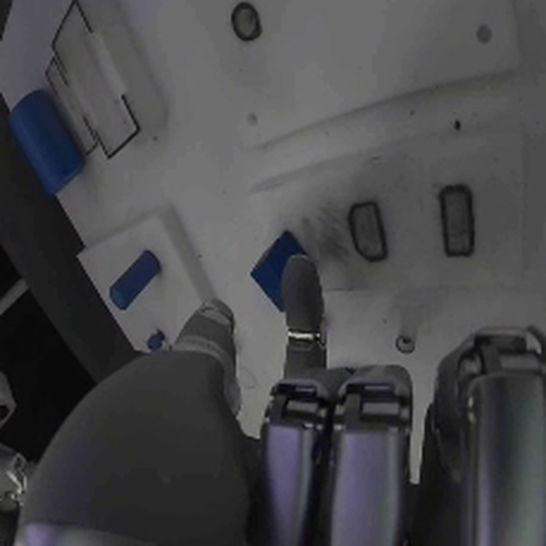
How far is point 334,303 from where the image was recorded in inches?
7.20

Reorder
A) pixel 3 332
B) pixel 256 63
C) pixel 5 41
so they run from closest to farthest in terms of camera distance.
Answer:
1. pixel 256 63
2. pixel 5 41
3. pixel 3 332

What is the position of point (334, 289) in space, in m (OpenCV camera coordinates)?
(0.032, 0.007, 0.168)

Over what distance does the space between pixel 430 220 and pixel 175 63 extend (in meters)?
0.131

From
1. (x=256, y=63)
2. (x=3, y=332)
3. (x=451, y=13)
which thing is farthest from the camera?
(x=3, y=332)

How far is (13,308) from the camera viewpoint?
119.6cm

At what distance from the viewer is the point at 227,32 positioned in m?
0.123

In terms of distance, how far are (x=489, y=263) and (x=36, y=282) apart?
604 millimetres

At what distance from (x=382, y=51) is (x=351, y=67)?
12 millimetres

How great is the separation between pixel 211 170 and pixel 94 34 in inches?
3.38

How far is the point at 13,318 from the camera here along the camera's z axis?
1191 mm

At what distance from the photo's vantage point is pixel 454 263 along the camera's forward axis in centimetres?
12.6

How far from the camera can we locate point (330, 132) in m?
0.135

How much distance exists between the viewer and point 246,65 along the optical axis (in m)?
0.128

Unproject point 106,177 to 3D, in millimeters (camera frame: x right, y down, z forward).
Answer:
(-123, -61, 224)

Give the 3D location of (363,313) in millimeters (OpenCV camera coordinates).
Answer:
(50, 17, 176)

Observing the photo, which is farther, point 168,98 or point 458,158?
point 168,98

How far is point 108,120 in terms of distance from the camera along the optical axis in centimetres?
16.5

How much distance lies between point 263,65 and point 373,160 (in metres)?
0.052

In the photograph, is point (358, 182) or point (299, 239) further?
point (299, 239)

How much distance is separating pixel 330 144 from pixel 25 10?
0.233 m

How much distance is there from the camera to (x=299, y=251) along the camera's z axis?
0.534 feet

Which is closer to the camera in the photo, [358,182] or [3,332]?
[358,182]
